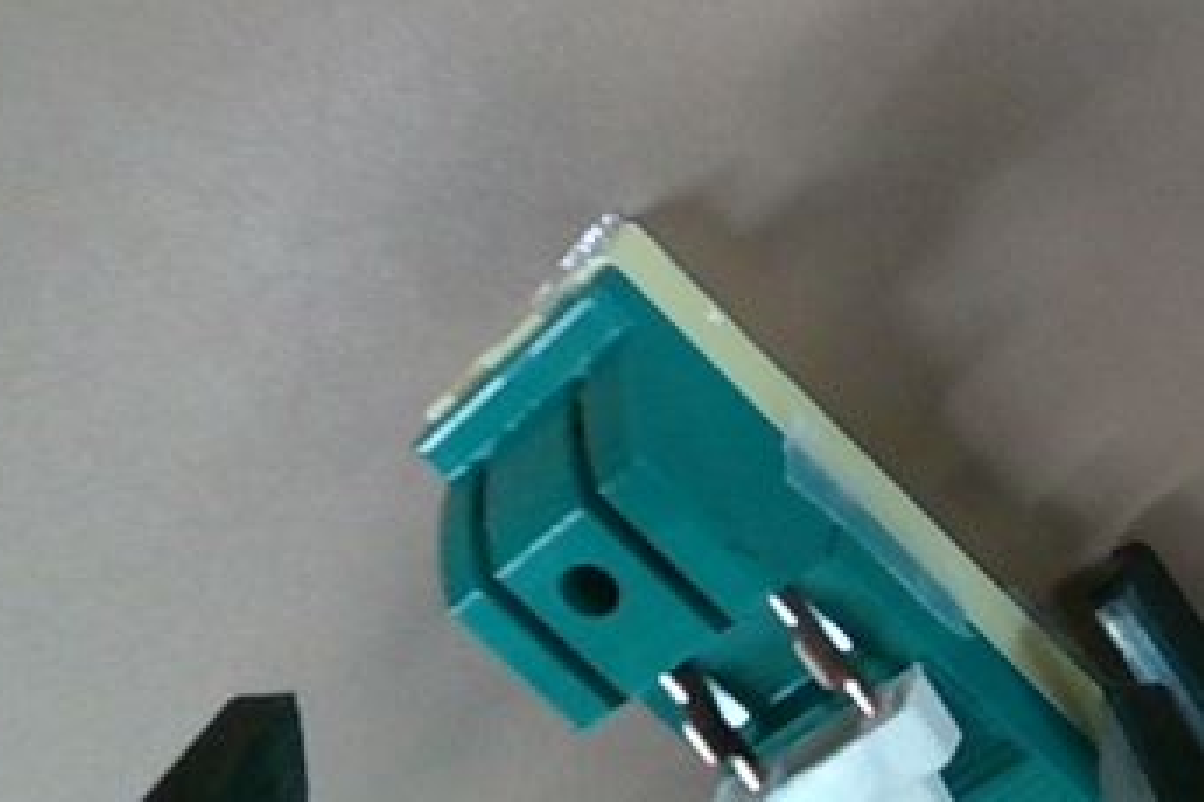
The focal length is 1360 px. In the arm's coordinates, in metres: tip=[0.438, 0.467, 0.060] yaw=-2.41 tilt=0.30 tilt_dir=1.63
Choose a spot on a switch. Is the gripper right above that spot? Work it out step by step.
Switch: pixel (684, 548)
Where the gripper would land: (743, 609)
Gap right in the image ≈ -0.007 m
Gap up in the image ≈ 0.010 m
Image right, in the arm's axes = (cos(yaw), sin(yaw)) = (cos(-2.41), sin(-2.41)) = (-0.744, -0.668)
Image up, in the arm's axes = (-sin(yaw), cos(yaw)) = (0.668, -0.744)
Move = gap right · image right + gap up · image up = -0.007 · (-0.744, -0.668) + 0.010 · (0.668, -0.744) = (0.012, -0.003) m
Target = tip + move = (0.438, 0.467) + (0.012, -0.003) = (0.450, 0.464) m
Length of the move = √(0.012² + (-0.003)²) = 0.012 m
Lined up (within 0.02 m)? 0.012 < 0.02, so yes
